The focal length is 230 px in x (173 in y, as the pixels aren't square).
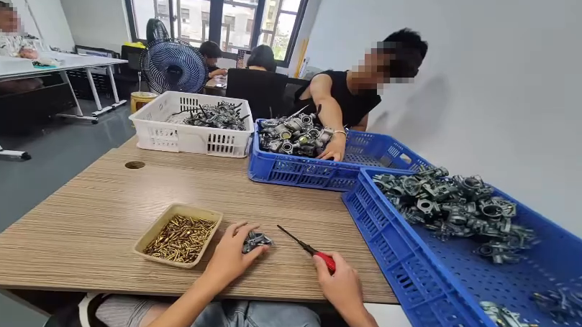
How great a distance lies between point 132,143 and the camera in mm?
779

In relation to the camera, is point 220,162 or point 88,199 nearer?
point 88,199

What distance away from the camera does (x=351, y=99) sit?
4.411 ft

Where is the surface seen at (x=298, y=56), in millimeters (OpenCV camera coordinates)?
(64, -2200, 4135)

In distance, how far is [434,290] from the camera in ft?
1.360

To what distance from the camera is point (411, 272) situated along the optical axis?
44.1 centimetres

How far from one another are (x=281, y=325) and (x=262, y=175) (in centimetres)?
50.1

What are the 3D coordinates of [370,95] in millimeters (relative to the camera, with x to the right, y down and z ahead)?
(386, -442, 1356)

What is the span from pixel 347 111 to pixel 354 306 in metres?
1.278

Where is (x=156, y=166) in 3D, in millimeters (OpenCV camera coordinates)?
(-450, 7, 702)

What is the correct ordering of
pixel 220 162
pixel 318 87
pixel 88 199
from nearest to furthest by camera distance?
pixel 88 199 → pixel 220 162 → pixel 318 87

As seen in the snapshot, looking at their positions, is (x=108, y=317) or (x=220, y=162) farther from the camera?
(x=220, y=162)

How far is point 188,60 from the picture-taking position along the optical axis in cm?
160.5

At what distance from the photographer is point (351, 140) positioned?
1247 millimetres

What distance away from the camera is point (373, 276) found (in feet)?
1.593

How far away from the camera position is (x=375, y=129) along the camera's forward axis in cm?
156.3

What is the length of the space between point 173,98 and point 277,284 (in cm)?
125.8

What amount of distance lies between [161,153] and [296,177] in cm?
50.7

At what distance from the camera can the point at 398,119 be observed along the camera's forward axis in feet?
4.538

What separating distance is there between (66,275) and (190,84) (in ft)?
5.518

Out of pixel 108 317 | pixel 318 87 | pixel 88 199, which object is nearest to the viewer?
pixel 108 317

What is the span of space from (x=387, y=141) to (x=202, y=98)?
3.223ft

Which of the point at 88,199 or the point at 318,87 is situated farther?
the point at 318,87
